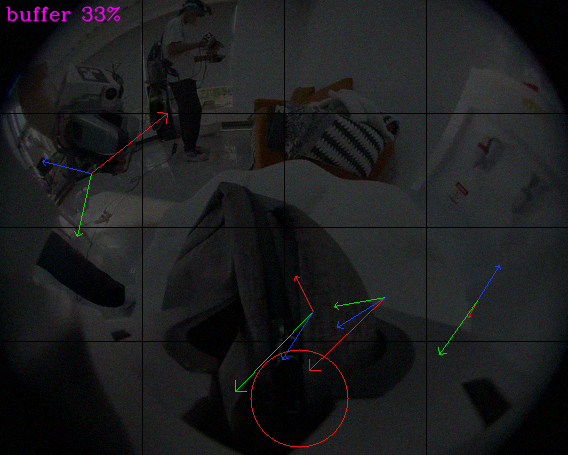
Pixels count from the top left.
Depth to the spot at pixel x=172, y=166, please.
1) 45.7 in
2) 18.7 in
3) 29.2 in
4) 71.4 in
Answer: 1)
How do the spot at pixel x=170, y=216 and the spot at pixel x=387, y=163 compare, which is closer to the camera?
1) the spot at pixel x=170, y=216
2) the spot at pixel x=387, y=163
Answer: 1)
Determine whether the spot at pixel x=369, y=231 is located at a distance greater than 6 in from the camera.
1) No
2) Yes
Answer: 2)
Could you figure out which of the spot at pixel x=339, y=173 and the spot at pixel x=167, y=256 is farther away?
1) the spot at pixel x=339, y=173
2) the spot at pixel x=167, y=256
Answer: 1)
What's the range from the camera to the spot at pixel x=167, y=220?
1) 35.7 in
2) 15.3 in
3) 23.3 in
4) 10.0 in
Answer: 2)
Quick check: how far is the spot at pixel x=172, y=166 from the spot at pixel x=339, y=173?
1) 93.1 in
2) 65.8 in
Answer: 2)
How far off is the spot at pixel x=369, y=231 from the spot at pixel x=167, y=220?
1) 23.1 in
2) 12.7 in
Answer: 1)
